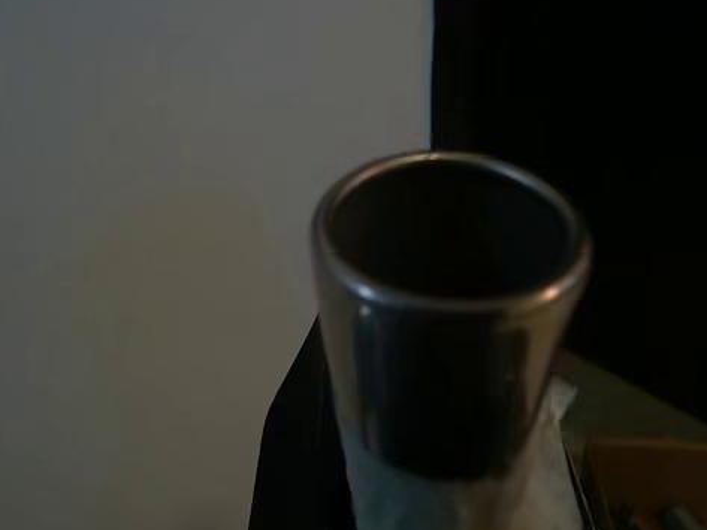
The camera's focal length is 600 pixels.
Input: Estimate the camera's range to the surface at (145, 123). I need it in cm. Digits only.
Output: 36.4
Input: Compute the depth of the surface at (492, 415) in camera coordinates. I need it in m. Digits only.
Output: 0.067
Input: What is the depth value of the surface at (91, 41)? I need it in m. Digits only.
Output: 0.329
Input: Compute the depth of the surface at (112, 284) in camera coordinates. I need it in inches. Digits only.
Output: 16.2
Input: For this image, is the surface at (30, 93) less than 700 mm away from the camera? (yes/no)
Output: Yes.
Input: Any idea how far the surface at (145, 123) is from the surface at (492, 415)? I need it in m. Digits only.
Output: 0.347
